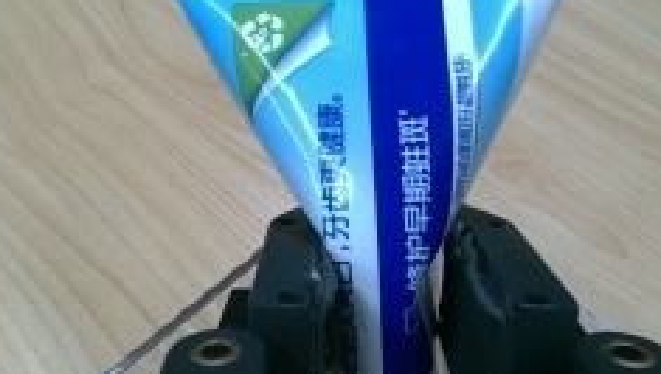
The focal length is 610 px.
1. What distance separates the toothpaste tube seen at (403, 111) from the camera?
7.9 centimeters
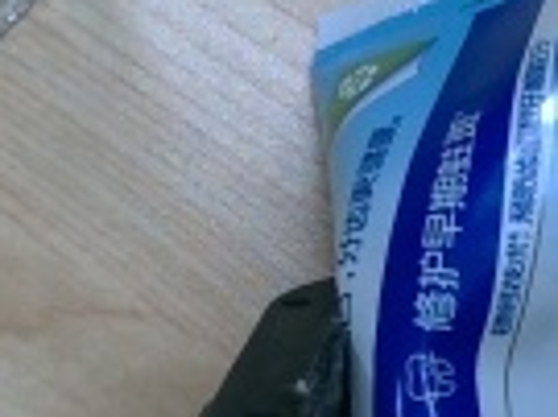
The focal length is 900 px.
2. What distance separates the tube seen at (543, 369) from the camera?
8.1 centimeters
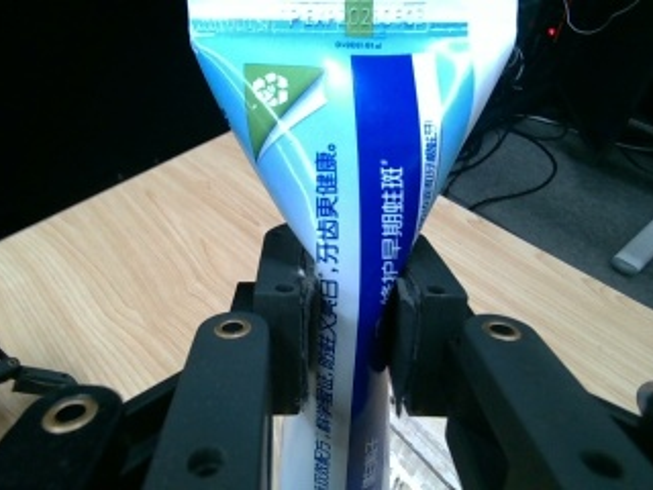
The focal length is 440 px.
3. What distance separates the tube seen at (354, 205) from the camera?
8.2 centimeters
